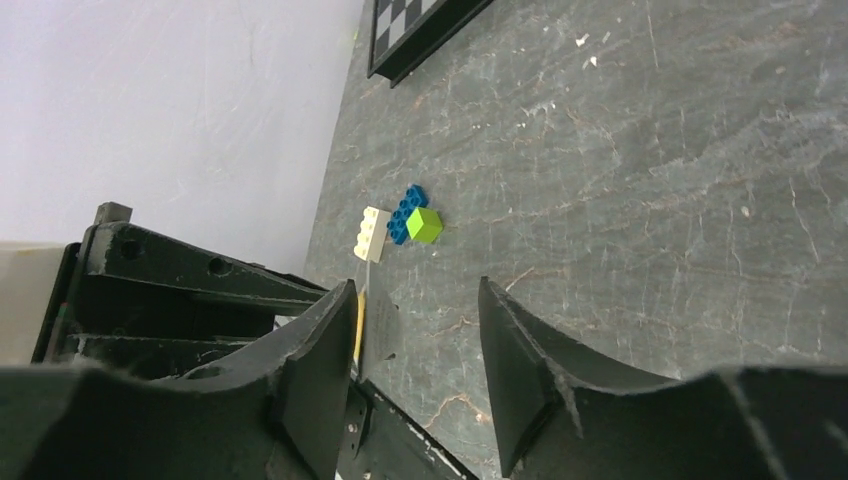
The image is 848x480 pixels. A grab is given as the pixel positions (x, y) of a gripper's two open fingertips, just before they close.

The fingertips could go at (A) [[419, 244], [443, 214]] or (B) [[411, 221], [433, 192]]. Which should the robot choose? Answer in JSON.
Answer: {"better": "A", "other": "misses"}

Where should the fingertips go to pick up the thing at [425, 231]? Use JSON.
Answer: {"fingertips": [[415, 244], [445, 207]]}

